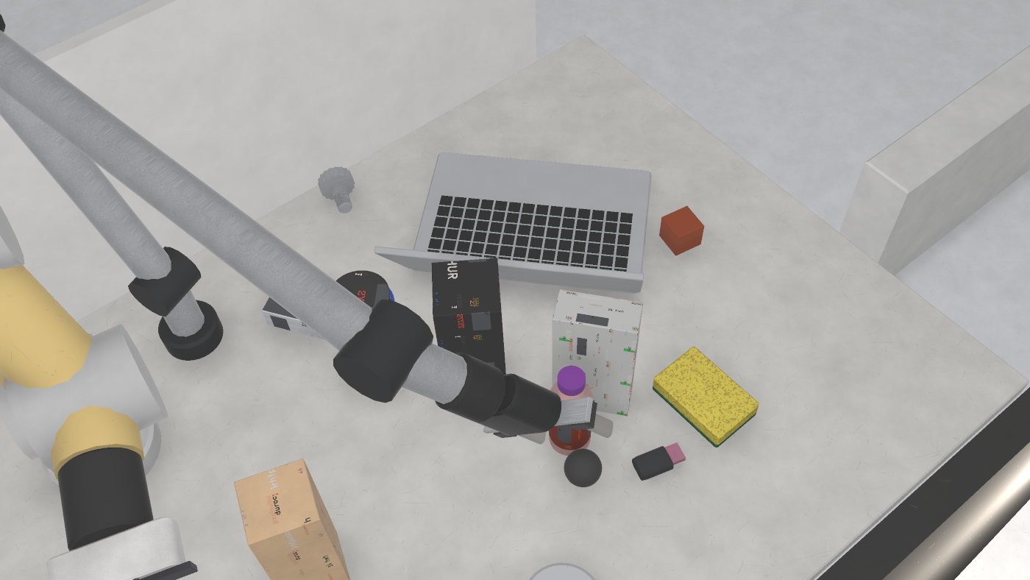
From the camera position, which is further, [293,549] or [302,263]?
[293,549]

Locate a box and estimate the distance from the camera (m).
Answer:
[598, 344], 1.073 m

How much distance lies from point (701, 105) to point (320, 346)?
1707mm

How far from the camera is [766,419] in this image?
3.865ft

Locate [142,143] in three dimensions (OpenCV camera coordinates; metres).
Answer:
(-0.321, -0.126, 0.863)

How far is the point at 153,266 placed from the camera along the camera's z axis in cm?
113.3

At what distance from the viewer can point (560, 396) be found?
1073mm

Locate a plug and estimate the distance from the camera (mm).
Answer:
(658, 461), 1133 mm

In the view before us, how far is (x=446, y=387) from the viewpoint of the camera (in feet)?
2.666

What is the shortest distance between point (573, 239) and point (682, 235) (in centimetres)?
14.3

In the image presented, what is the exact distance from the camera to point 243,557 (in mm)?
1099

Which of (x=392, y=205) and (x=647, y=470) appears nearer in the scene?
(x=647, y=470)

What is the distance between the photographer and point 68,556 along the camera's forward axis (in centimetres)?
83.0

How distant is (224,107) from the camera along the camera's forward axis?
1398mm

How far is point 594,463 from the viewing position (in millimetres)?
1109

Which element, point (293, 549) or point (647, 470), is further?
point (647, 470)

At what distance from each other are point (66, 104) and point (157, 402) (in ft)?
0.901

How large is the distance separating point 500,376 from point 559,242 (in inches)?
19.73

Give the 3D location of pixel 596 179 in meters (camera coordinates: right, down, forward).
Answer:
(0.113, -0.154, 1.389)
